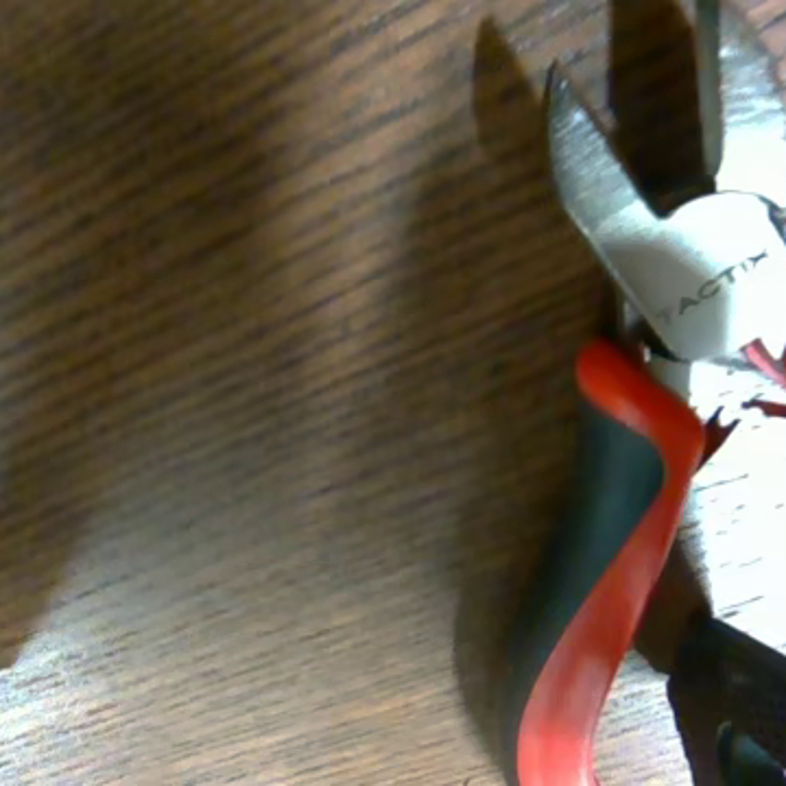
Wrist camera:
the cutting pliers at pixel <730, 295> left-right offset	Right: 3.6cm
